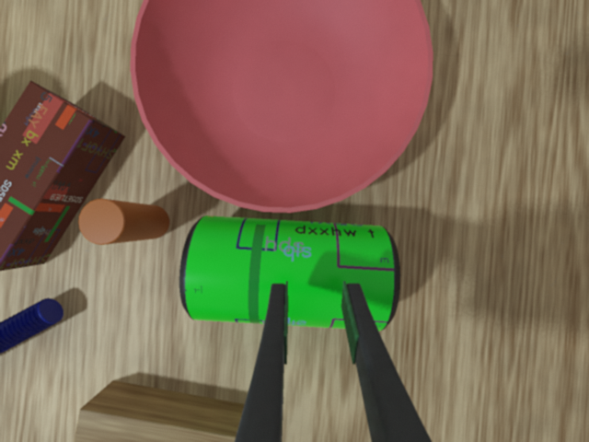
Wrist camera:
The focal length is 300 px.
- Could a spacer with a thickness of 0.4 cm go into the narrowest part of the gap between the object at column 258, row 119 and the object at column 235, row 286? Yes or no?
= yes
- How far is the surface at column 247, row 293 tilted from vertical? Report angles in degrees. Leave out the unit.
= 77
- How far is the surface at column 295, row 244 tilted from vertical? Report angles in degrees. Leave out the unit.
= 53
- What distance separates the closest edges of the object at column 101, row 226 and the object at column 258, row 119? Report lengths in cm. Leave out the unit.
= 3.4
